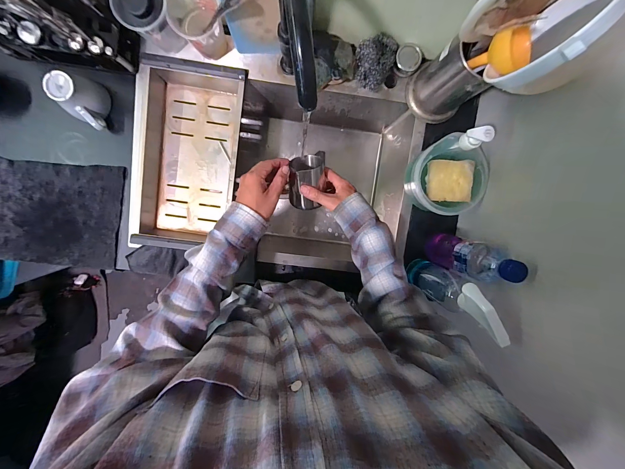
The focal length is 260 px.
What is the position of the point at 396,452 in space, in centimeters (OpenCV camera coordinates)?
(6.5, 16.8, 20.2)

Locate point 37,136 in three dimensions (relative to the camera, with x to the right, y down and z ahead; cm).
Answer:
(-56.6, -20.2, 54.1)

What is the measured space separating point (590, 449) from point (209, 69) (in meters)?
0.822

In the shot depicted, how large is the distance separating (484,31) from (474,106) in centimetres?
21.8

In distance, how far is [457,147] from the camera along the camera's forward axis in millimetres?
487

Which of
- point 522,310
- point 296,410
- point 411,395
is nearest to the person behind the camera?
point 296,410

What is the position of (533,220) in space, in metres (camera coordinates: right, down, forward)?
(0.339, -0.021, 0.404)

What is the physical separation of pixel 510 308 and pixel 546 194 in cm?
18.5

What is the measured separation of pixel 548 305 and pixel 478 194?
0.227 m

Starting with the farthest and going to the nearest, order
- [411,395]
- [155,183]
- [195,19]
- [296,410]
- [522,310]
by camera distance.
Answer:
[155,183], [195,19], [522,310], [411,395], [296,410]

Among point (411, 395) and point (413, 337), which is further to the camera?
point (413, 337)

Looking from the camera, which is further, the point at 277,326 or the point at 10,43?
the point at 10,43

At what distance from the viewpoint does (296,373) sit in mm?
282

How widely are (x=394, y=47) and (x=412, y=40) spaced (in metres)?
0.033

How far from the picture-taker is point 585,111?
35.4 centimetres

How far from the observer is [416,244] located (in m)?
0.590

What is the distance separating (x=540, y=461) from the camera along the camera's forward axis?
20.7 centimetres

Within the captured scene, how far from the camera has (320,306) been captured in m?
0.443

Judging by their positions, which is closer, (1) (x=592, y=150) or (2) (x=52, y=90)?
(1) (x=592, y=150)

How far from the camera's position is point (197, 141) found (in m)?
0.598

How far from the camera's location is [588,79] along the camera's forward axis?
0.354 meters

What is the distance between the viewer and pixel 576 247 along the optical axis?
337mm

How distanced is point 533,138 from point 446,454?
1.551ft
